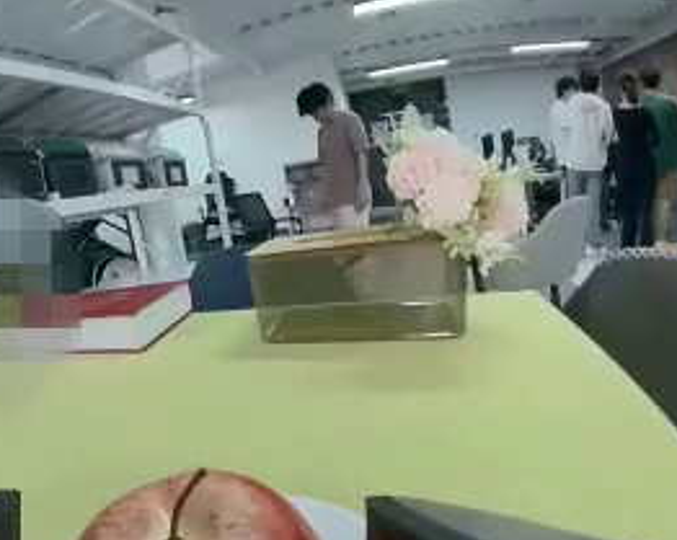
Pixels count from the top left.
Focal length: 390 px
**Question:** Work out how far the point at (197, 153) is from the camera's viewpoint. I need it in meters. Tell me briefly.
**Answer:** It's 5.29 meters away.

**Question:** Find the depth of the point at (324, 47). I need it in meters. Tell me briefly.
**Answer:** Looks like 5.38 meters.

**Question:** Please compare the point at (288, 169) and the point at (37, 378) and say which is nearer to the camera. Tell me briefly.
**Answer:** The point at (37, 378) sits closer.

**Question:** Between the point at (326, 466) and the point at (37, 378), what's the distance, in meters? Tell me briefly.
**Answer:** About 0.36 meters, straight-line.

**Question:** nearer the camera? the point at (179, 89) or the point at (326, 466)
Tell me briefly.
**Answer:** The nearer one is the point at (326, 466).

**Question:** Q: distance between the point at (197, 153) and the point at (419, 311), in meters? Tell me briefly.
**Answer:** It comes to 5.57 meters.

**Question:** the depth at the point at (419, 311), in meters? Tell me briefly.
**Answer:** Maybe 0.40 meters.

